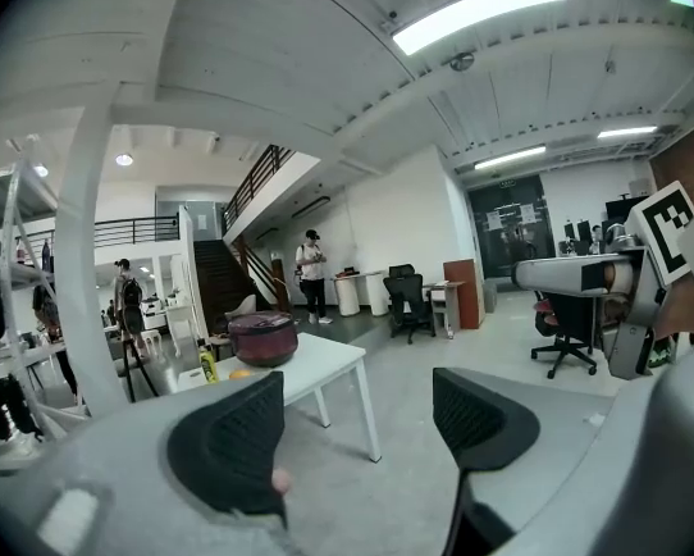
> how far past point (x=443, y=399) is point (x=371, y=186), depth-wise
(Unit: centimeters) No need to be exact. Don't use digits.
Three hundred seventeen centimetres.
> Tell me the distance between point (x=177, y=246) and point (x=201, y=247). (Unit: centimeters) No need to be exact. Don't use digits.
Ninety-seven centimetres.
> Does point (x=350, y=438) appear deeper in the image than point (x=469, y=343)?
No.
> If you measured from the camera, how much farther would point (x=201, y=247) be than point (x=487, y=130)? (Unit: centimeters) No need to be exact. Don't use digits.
Two hundred forty-four centimetres.
